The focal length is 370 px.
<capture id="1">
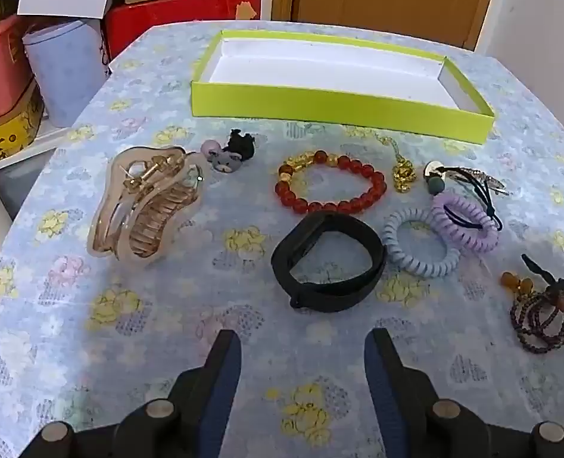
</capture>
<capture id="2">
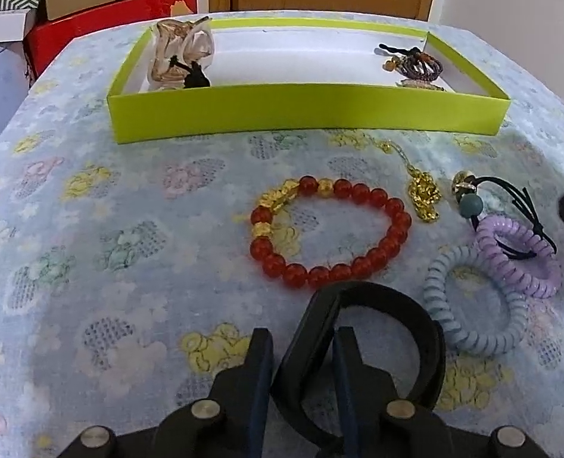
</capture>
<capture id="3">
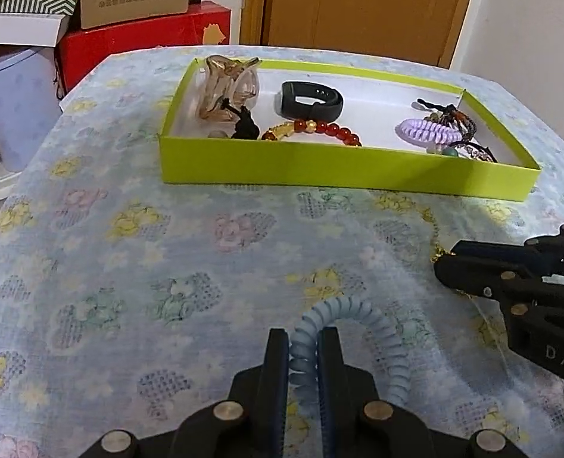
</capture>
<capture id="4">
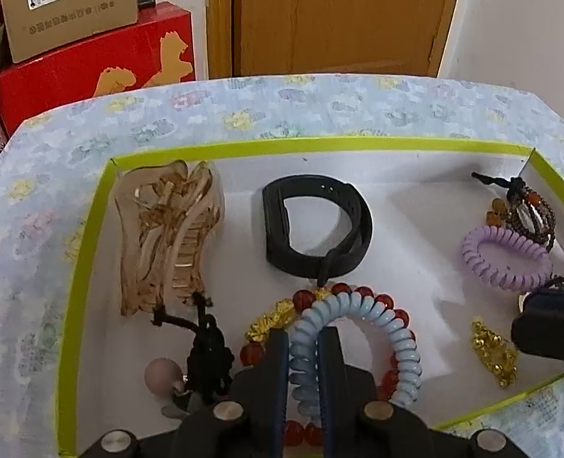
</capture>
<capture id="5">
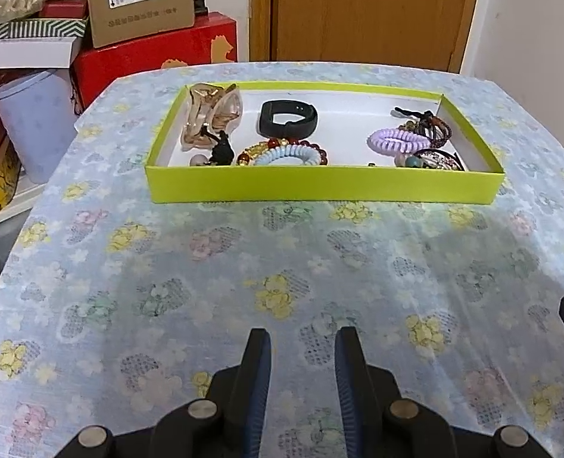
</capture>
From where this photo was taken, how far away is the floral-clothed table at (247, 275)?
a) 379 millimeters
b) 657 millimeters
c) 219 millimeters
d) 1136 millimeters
c
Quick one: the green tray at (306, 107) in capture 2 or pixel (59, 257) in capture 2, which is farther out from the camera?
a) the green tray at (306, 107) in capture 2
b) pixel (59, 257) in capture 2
a
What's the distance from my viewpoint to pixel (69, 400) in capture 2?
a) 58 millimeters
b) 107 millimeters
b
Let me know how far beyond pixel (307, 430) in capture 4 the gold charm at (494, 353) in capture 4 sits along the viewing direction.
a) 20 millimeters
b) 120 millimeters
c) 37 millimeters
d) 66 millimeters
a
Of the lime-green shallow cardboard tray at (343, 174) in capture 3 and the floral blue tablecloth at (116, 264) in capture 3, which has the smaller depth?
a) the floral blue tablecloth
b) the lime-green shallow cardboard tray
a
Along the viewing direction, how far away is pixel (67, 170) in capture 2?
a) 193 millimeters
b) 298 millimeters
a
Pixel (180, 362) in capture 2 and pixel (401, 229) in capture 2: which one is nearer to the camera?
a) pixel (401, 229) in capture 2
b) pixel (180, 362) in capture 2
b
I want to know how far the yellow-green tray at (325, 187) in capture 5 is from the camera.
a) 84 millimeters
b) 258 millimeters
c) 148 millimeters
b
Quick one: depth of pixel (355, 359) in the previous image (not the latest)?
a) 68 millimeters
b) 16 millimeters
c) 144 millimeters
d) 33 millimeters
c
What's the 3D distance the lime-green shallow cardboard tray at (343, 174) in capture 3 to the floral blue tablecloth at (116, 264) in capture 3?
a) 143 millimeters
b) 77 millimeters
a
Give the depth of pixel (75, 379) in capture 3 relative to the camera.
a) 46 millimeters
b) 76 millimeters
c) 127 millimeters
c
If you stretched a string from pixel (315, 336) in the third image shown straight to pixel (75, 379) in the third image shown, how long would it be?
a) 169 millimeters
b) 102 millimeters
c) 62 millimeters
b
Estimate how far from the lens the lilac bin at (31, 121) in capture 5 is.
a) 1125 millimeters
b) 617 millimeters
b
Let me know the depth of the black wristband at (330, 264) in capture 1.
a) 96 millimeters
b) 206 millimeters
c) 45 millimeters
b
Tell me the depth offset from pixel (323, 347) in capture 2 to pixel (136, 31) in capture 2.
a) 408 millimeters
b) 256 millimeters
b
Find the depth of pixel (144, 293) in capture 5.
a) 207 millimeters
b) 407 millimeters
a
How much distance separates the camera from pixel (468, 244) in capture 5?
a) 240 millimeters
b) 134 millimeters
a
